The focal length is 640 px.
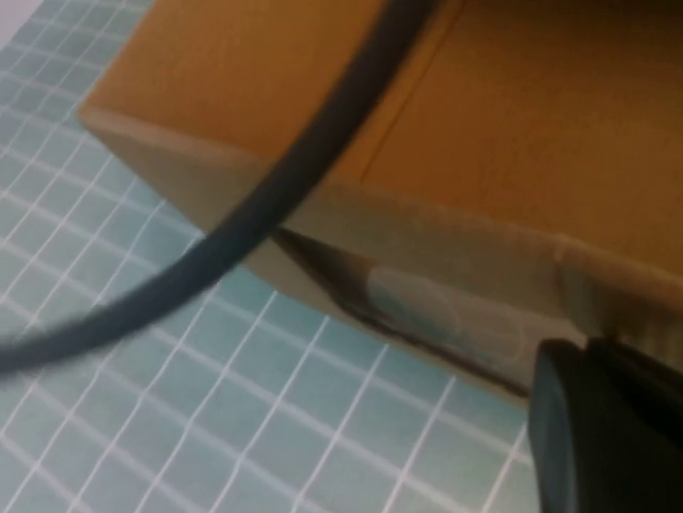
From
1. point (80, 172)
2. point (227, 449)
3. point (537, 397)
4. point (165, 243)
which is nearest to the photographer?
point (537, 397)

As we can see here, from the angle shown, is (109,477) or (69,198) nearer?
(109,477)

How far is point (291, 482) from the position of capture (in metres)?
0.395

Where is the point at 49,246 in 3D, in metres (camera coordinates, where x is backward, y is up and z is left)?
(-0.545, 0.015, 0.238)

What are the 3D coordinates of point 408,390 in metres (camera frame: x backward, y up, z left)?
(-0.398, -0.078, -0.046)

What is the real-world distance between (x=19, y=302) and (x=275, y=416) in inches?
9.70

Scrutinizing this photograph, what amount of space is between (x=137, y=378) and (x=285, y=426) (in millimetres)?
129

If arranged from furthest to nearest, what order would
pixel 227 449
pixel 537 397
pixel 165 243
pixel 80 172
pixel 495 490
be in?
pixel 80 172
pixel 165 243
pixel 227 449
pixel 495 490
pixel 537 397

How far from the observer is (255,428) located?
421 mm

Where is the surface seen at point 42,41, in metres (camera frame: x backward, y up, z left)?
(-0.735, 0.252, 0.329)

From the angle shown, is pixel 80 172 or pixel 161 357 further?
pixel 80 172

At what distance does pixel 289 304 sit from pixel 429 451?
5.69 inches

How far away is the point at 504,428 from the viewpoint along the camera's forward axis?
14.37 inches

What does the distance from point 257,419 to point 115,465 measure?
0.107 m

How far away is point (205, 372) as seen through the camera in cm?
45.7

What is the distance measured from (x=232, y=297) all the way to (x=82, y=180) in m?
0.201

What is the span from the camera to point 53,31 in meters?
0.737

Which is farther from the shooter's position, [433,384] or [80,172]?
[80,172]

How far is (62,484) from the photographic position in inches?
17.76

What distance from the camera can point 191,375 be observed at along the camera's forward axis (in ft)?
1.507

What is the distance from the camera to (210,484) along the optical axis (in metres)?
0.412

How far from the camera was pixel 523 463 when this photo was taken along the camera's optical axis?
350mm

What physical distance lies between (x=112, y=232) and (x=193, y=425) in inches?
7.26
